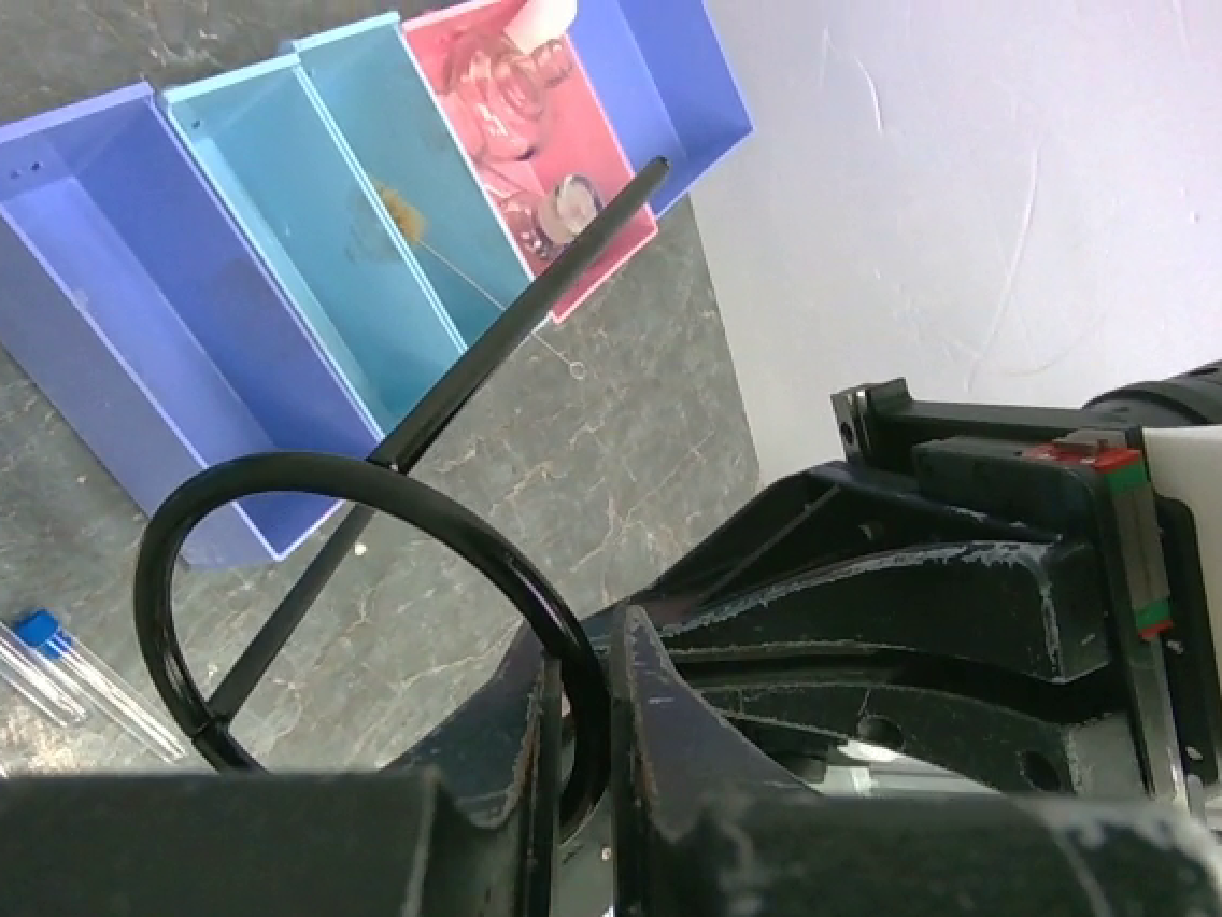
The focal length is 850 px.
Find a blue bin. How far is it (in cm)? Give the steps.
Pixel: (74, 224)
Opposite edges: (38, 380), (245, 242)
Size in the image = sqrt((245 - 38)**2 + (380 - 242)**2) = 249 px
Actual size ~ 9.4 cm
Depth = focal length * actual size / size in the image = 850 * 9.4 / 249 = 32.1 cm
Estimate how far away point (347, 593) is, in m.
0.43
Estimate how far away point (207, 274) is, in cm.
35.0
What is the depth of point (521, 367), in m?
0.56
